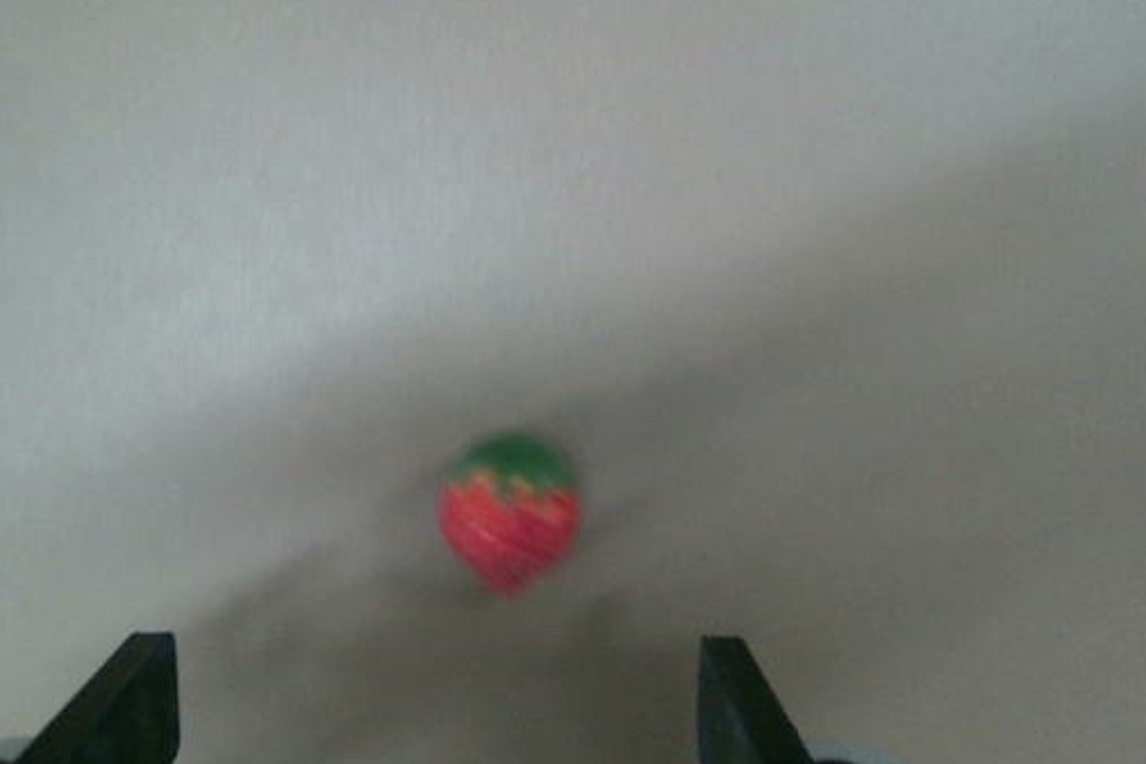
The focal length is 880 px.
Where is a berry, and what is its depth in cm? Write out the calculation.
Position in the image: (510, 512)
Opposite edges: (462, 558), (563, 457)
Size in the image = √((563 - 462)² + (558 - 457)²) = 143 px
Real size ≈ 3.3 cm
Distance from the camera = focal length · real size / size in the image = 880 · 3.3 / 143 = 20.3 cm
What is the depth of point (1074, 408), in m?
0.228
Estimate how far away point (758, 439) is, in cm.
21.9
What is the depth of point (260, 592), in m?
0.206
